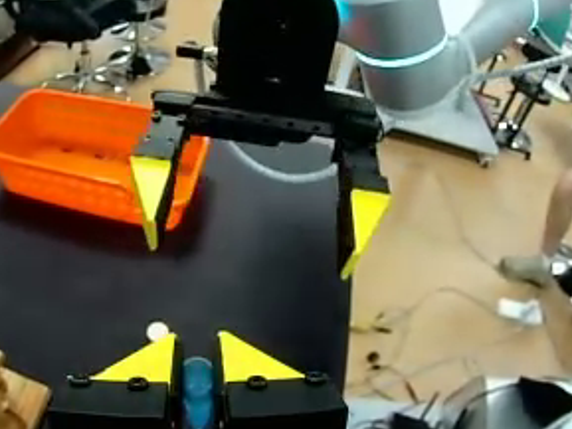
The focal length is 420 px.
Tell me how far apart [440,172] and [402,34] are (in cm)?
184.2

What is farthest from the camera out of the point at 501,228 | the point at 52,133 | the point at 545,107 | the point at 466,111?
the point at 545,107

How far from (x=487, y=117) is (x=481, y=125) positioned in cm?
26.4

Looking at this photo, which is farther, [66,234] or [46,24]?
[46,24]

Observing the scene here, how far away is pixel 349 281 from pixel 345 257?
14.25 inches

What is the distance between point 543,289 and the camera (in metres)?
1.672

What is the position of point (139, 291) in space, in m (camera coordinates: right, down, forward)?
(-0.168, 0.093, 0.467)

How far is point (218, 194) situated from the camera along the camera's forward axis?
59.4cm

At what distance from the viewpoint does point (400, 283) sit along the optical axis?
5.059 feet

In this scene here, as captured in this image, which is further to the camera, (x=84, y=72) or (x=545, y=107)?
(x=545, y=107)

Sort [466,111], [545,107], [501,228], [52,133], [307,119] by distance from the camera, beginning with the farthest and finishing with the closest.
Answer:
[545,107] > [466,111] > [501,228] > [52,133] > [307,119]

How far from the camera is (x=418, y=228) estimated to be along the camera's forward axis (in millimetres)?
1752

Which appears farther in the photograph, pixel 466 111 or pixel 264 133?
pixel 466 111

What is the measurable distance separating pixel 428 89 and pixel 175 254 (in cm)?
35.0

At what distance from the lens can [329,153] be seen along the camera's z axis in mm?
710

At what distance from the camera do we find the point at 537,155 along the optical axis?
245.0 centimetres

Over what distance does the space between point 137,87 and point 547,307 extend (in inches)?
90.70

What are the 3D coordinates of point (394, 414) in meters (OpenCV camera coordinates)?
(0.328, 0.556, 1.065)

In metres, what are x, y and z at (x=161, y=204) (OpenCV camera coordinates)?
(-0.055, -0.004, 0.182)

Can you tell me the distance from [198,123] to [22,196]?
41.7 cm

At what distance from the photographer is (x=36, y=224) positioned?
0.486 metres

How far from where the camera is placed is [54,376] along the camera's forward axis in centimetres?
37.2

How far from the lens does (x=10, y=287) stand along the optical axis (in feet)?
1.375
